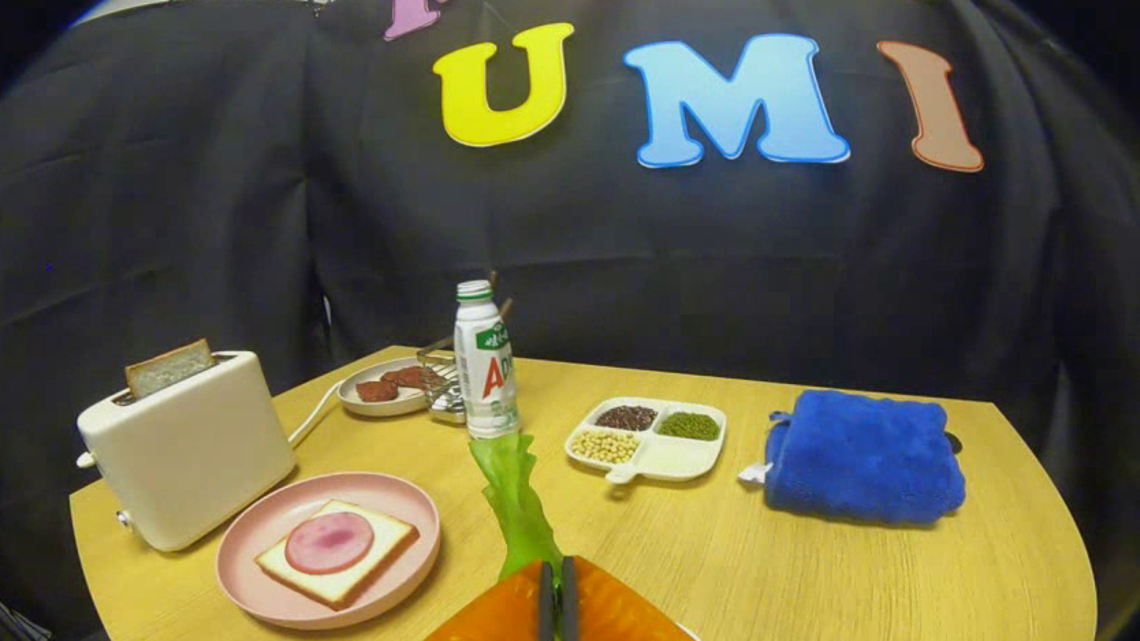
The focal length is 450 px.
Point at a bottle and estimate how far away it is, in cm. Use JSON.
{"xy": [487, 362], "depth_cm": 49.1}
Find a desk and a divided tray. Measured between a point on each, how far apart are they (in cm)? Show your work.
Desk: at (850, 600), depth ≈ 23.2 cm
Divided tray: at (648, 438), depth ≈ 48.0 cm
Gap in the image plane ≈ 15.4 cm
Depth gap = 48.0 − 23.2 = 24.8 cm
Straight-line distance = √(gap in the image plane² + depth gap²) = √(15.4² + 24.8²) = 29.2 cm
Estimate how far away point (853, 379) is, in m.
0.67
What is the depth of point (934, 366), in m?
0.60
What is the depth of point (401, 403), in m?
0.61
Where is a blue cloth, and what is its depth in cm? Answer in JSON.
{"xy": [864, 457], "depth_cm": 31.7}
